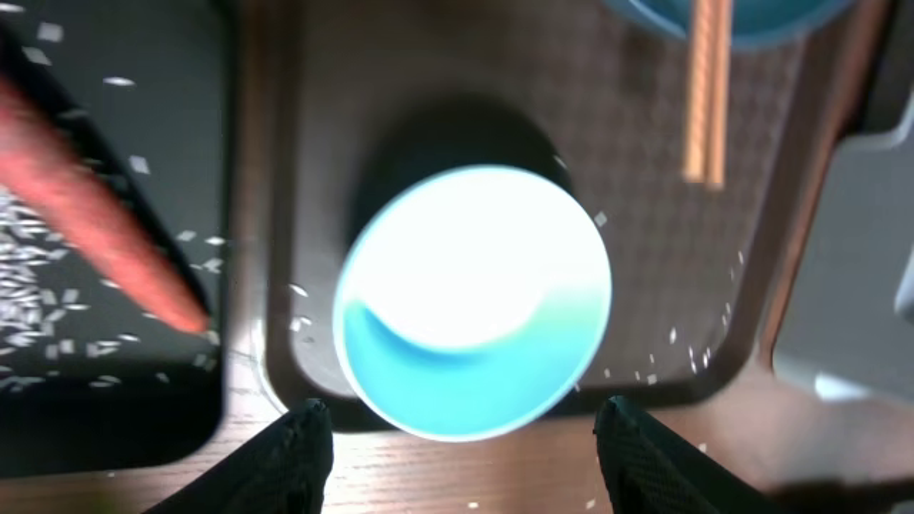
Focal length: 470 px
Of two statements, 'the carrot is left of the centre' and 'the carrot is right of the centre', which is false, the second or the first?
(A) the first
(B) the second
B
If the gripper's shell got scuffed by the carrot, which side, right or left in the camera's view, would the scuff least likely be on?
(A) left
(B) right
B
